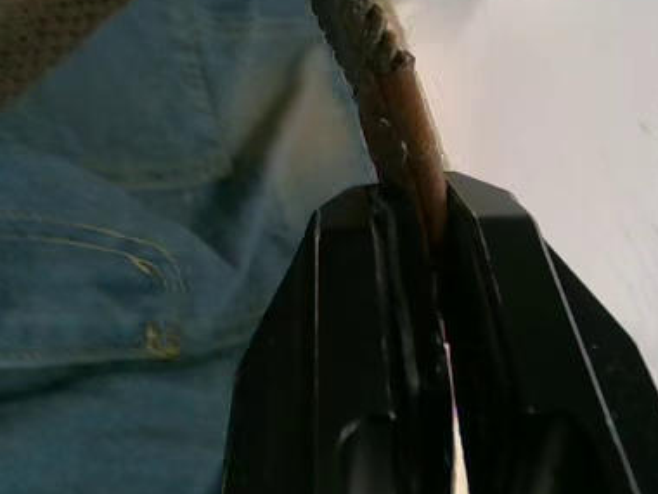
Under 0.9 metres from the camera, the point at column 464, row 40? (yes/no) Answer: Yes
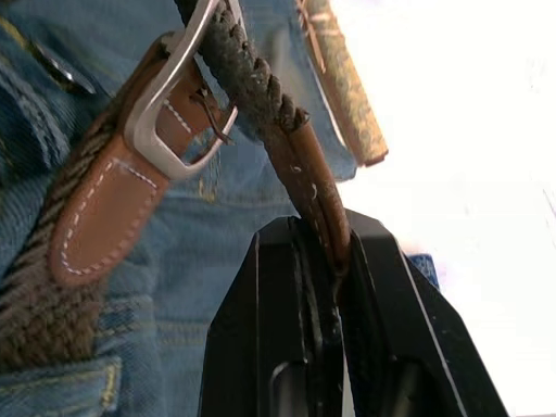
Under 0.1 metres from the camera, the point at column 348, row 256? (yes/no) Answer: Yes
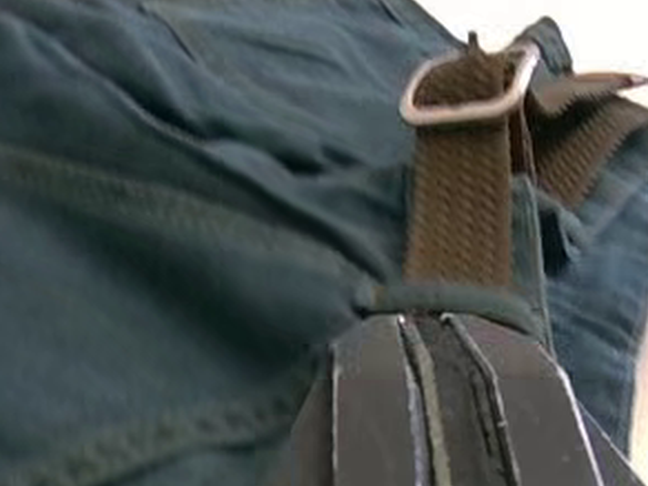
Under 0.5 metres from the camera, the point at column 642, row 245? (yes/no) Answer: Yes
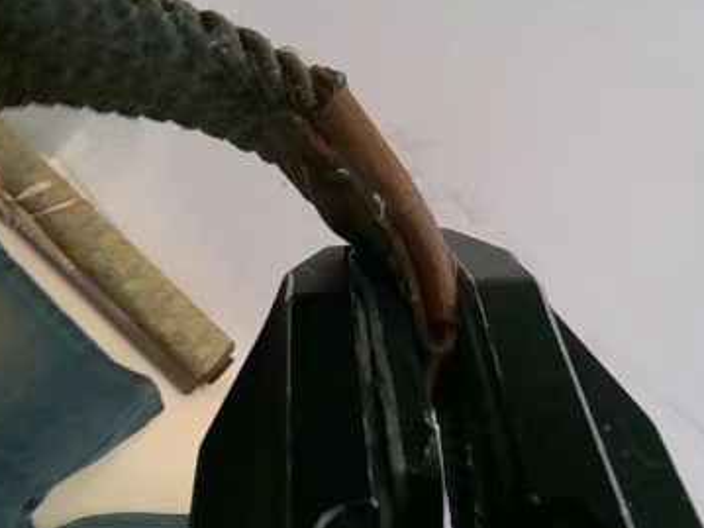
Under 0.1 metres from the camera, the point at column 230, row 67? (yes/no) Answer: Yes
